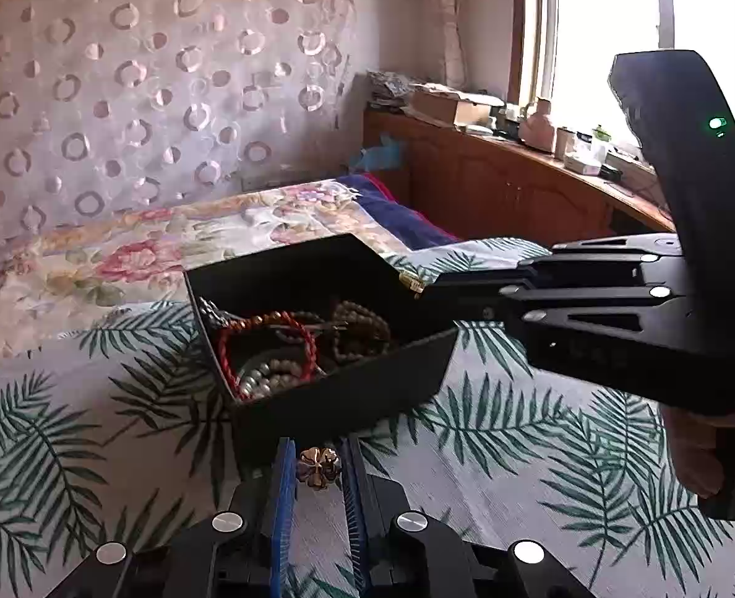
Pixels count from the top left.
what is the distance from camera to the bed at <505, 460> minus the distance to the small flower-shaped ornament at <318, 463>
Roughly 8.6 cm
what is distance of the black box at <351, 395> to the camera
Roughly 18.6 cm
How far is point <133, 169> from me, looking through this camera?
Roughly 159.4 cm
Depth reading at point <279, 64>?
Roughly 170.6 cm
Quick check: how far is the black box at <351, 395> from the bed at <505, 460>?
Roughly 10.3 cm
In this picture, how far from the camera is point <72, 450>?
Roughly 16.7 cm
For my depth test, please say which of point <540, 270> and point <176, 186> is the farther object.
Point <176, 186>
Of point <215, 152> and point <193, 61>, which has the smaller depth?
Point <193, 61>
